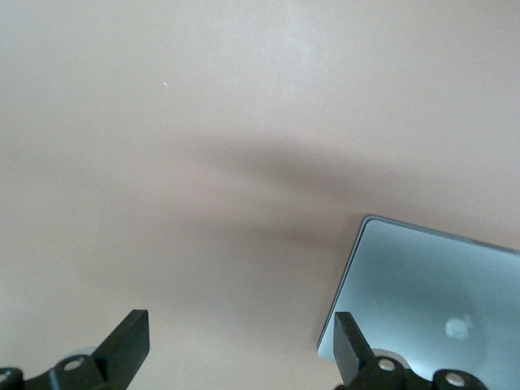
### distance from fingertips to the laptop? [mm]
~304mm.

